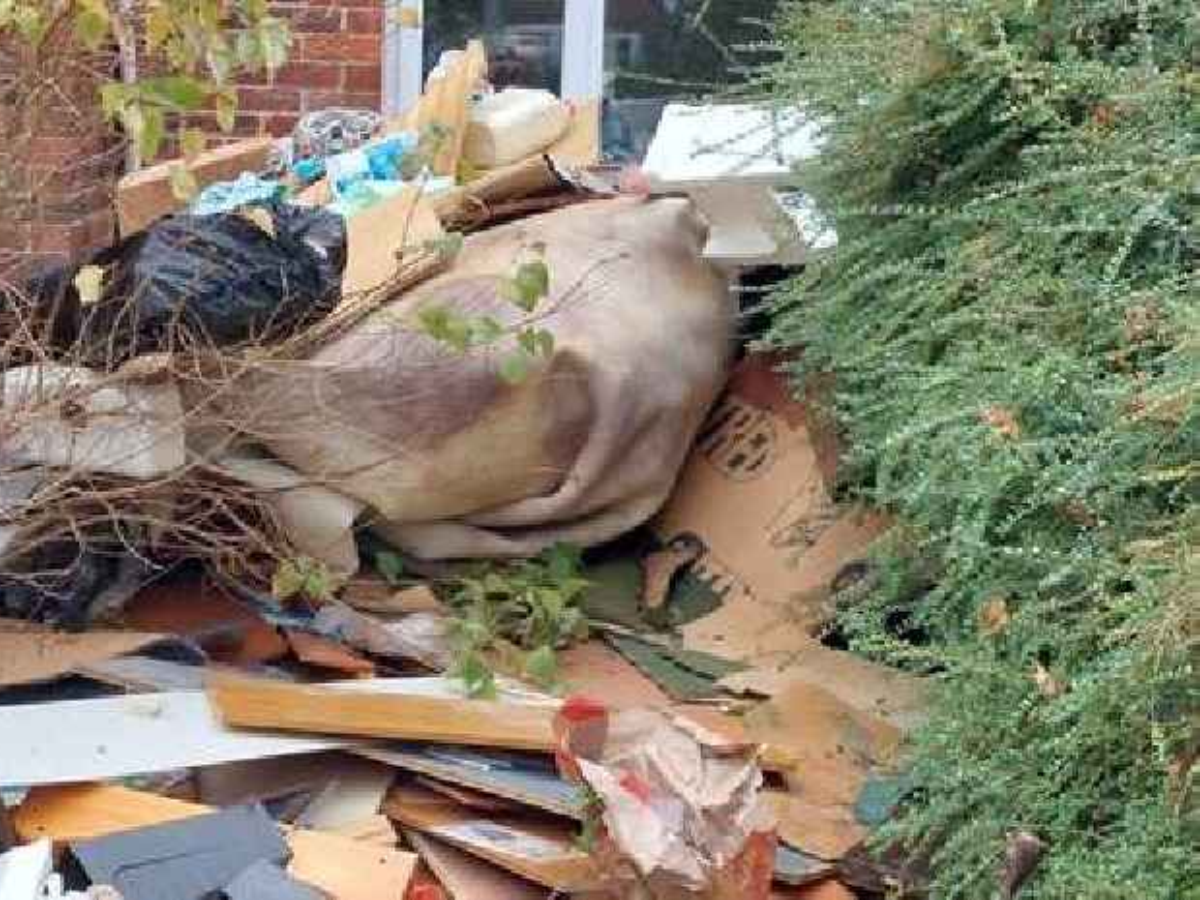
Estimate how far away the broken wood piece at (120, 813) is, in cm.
366.8
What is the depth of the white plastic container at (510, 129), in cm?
587.1
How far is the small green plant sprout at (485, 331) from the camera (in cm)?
425.0
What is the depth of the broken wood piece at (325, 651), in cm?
432.8
